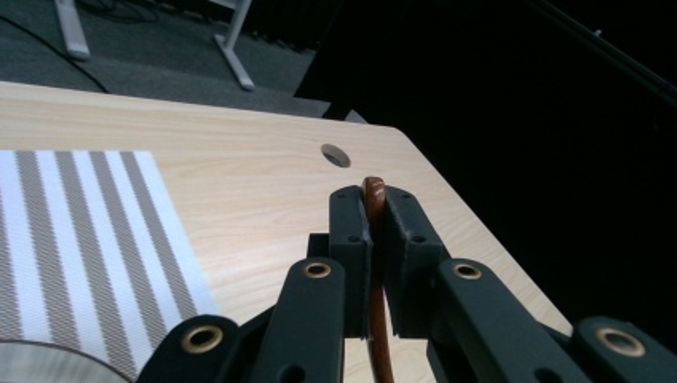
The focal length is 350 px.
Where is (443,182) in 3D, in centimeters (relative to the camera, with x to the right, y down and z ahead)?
(19.3, -1.7, 64.0)

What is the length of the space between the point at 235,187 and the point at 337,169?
0.548ft

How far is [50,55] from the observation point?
50.03 inches

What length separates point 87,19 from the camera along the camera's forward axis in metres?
1.53

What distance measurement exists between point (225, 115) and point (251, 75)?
167.7cm

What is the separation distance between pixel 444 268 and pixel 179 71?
184.1cm

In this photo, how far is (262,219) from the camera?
1.126ft

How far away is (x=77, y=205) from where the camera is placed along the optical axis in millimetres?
255

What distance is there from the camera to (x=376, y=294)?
95 mm

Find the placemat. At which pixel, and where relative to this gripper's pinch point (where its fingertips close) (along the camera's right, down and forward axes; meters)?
[80,232], offset (-0.191, 0.021, 0.129)

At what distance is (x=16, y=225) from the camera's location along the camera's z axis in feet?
0.73

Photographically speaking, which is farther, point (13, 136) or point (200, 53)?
point (200, 53)

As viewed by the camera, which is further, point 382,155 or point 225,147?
point 382,155

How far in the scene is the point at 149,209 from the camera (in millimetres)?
283

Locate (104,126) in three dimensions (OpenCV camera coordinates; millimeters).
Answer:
(-216, -60, 318)

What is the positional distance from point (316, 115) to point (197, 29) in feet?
2.81

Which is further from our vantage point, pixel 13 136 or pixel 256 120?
pixel 256 120

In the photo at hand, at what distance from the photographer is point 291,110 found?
192.8cm
